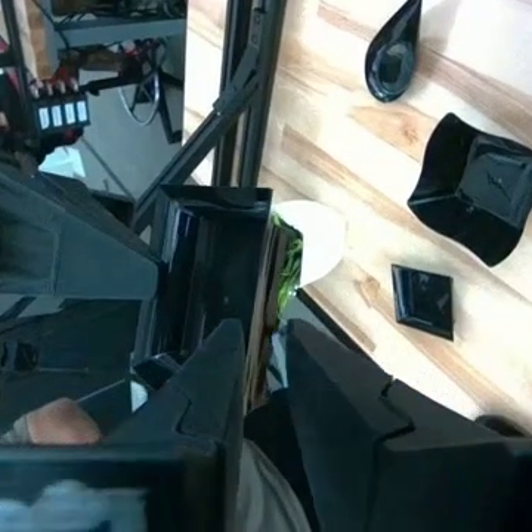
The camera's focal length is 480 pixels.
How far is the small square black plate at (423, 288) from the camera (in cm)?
45.4
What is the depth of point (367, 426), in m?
0.062
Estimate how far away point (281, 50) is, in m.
0.501
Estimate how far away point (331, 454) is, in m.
0.076
